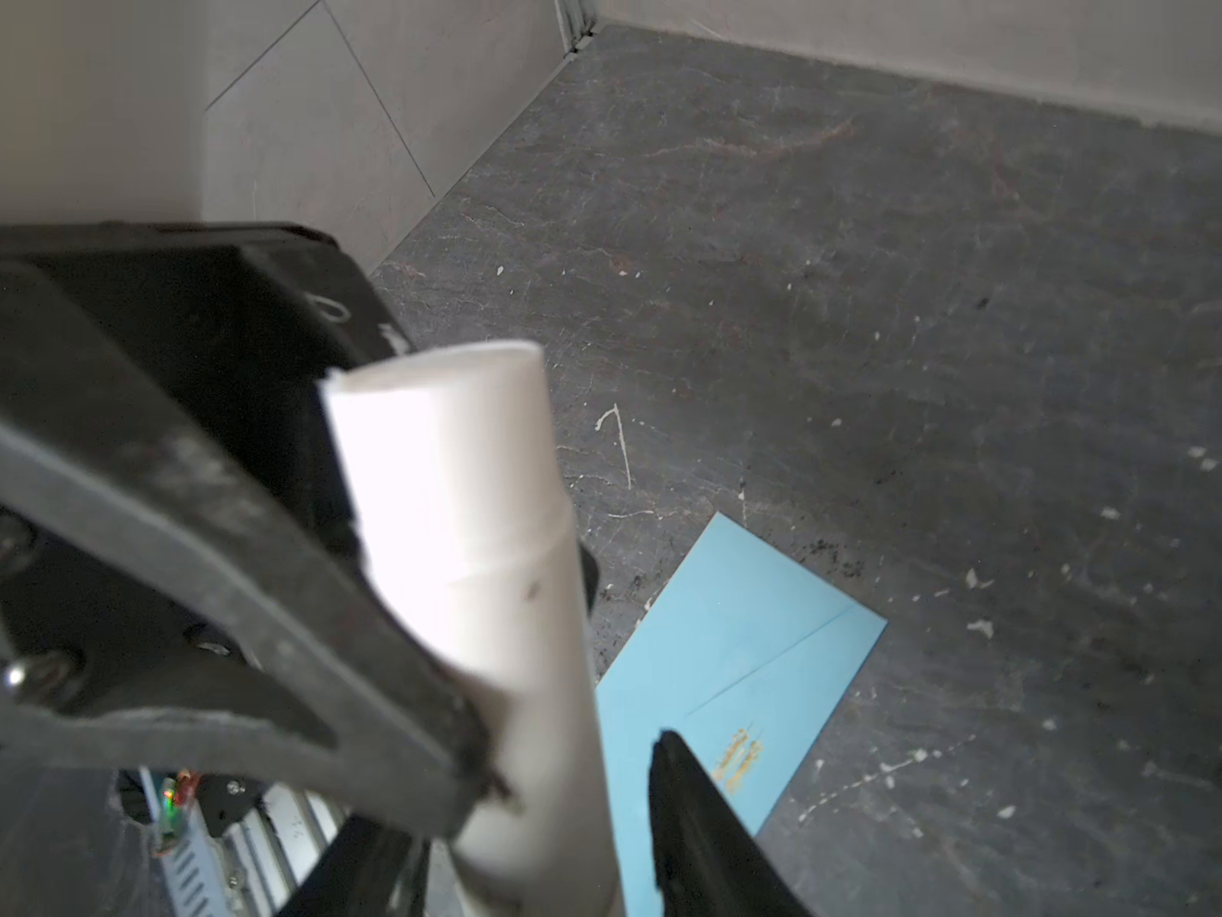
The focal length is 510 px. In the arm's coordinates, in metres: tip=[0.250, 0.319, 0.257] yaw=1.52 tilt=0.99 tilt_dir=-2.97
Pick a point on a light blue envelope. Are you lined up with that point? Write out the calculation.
Light blue envelope: pixel (735, 666)
Going straight down, the gripper lands at: (537, 751)
Gap right in the picture: about 0.042 m
Gap up in the picture: about 0.039 m
Picture right, in the arm's axes = (cos(yaw), sin(yaw)) = (cos(1.52), sin(1.52)) = (0.051, 0.999)
Picture up, in the arm's axes = (-sin(yaw), cos(yaw)) = (-0.999, 0.051)
Move = gap right * picture right + gap up * picture up = 0.042 * (0.051, 0.999) + 0.039 * (-0.999, 0.051) = (-0.037, 0.044) m
Goal = tip + move = (0.250, 0.319) + (-0.037, 0.044) = (0.213, 0.363) m
Length of the move = sqrt((-0.037)^2 + 0.044^2) = 0.057 m
Lined up (within 0.02 m)? 0.057 >= 0.02, so no
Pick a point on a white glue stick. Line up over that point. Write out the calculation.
White glue stick: pixel (440, 418)
Going straight down, the gripper lands at: (537, 751)
Gap right in the picture: about 0.014 m (measured parallel to the ground, though from here the point appears left of the landing spot)
Gap up in the picture: about 0.026 m
Picture right, in the arm's axes = (cos(yaw), sin(yaw)) = (cos(1.52), sin(1.52)) = (0.051, 0.999)
Picture up, in the arm's axes = (-sin(yaw), cos(yaw)) = (-0.999, 0.051)
Move = gap right * picture right + gap up * picture up = 0.014 * (0.051, 0.999) + 0.026 * (-0.999, 0.051) = (-0.025, 0.015) m
Goal = tip + move = (0.250, 0.319) + (-0.025, 0.015) = (0.225, 0.334) m
Length of the move = sqrt((-0.025)^2 + 0.015^2) = 0.029 m
Lined up to begin with (within 0.02 m)? 0.029 >= 0.02, so no
